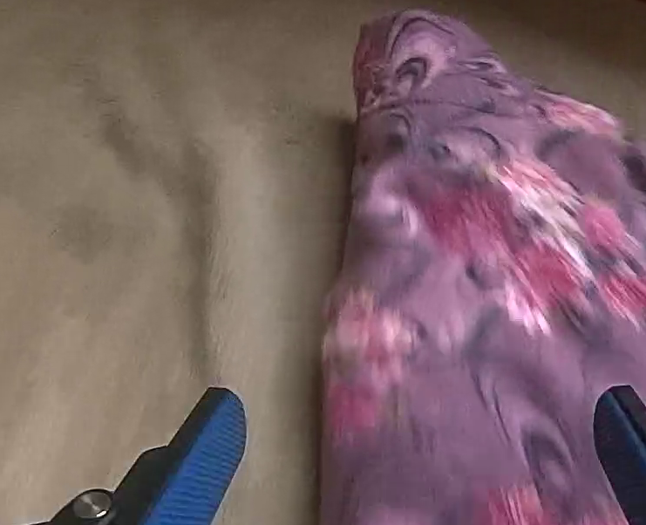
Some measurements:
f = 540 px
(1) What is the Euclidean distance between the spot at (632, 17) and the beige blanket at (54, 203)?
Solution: 32.1 cm
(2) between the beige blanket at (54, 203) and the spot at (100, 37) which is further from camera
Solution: the spot at (100, 37)
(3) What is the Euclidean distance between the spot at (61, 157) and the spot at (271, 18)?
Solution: 10.4 cm
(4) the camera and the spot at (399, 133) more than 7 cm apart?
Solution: yes
